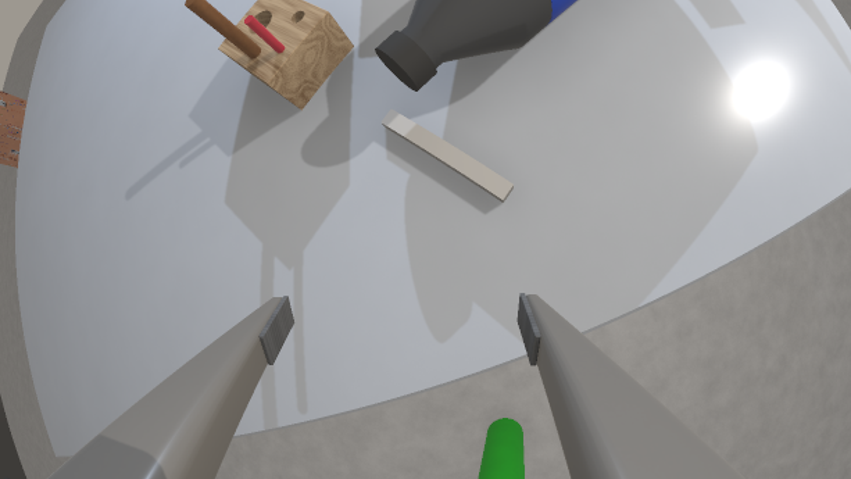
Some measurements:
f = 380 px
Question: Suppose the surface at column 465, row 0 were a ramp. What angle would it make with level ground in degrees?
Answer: 39

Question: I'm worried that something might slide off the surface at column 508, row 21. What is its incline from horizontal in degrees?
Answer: 71

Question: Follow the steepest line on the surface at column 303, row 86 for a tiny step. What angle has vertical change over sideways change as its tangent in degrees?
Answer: 90

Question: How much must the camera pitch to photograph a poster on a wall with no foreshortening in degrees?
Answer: 76

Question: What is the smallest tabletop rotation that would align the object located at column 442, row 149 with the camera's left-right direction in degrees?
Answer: 36

